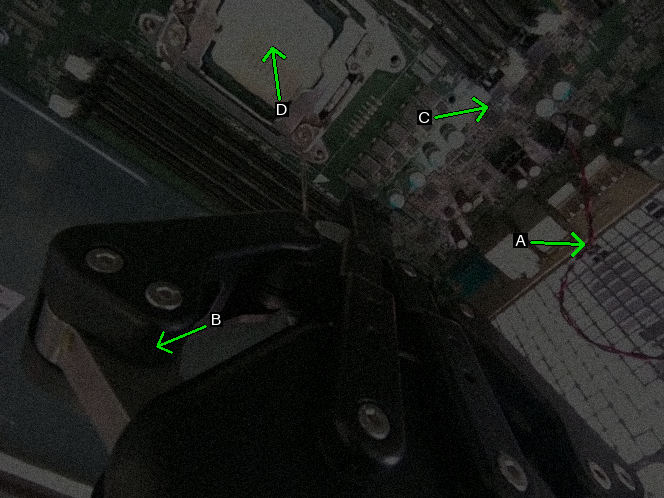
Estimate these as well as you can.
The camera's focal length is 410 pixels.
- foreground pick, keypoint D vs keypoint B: keypoint B
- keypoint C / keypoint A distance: 7.8 cm
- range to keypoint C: 19.3 cm
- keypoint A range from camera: 18.9 cm
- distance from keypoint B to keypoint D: 14.7 cm
